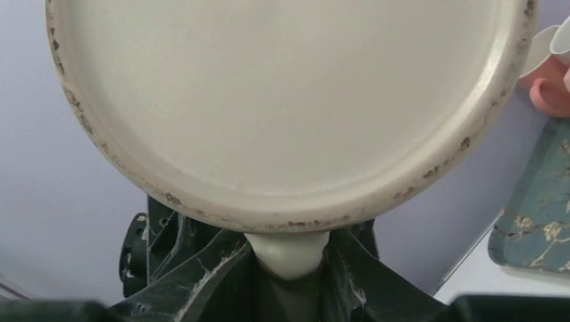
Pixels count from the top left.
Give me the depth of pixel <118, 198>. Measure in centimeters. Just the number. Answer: 67.4
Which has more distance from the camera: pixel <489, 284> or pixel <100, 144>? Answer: pixel <489, 284>
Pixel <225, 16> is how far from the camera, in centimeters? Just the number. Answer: 9.2
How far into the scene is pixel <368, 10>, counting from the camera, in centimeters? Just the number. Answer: 8.8
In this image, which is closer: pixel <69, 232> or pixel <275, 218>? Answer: pixel <275, 218>
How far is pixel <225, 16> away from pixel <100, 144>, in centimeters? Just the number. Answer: 3.5
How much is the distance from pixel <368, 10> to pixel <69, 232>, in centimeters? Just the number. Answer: 69.9
